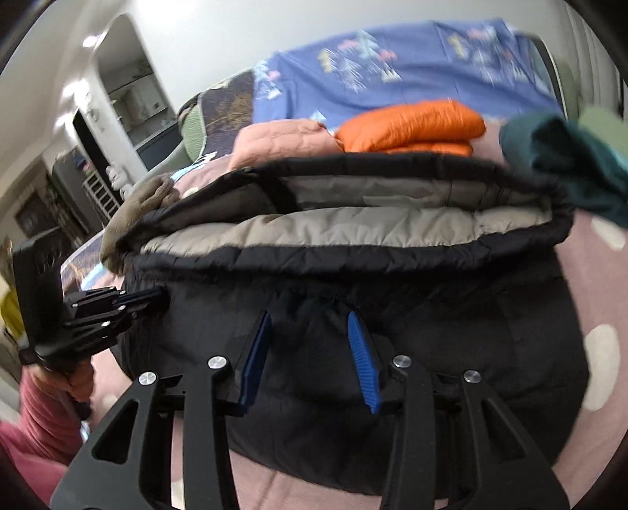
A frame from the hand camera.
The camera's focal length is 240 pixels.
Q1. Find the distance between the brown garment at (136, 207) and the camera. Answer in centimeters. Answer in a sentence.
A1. The brown garment at (136, 207) has a depth from the camera of 50.4 cm.

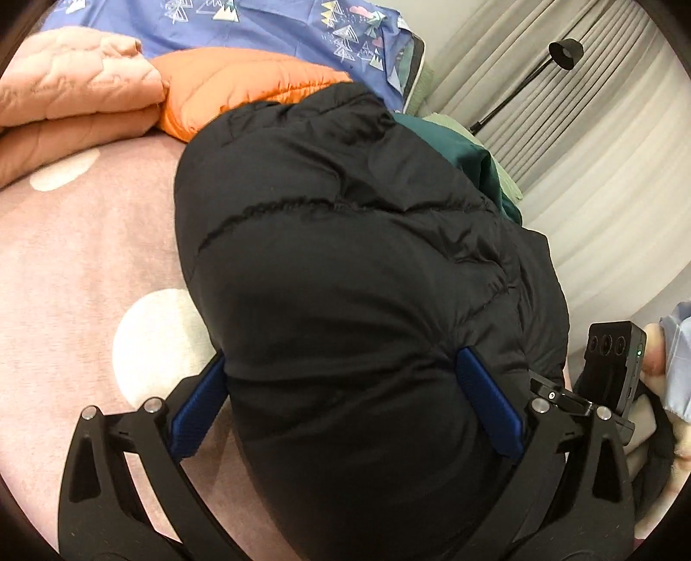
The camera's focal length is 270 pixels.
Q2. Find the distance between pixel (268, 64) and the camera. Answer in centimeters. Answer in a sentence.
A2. Pixel (268, 64) has a depth from the camera of 16.9 cm.

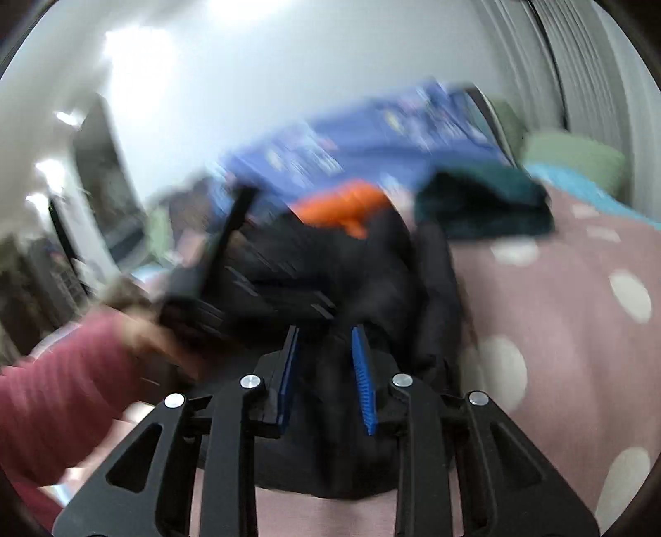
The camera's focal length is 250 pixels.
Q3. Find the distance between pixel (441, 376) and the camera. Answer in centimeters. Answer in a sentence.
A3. Pixel (441, 376) has a depth from the camera of 12.2 cm.

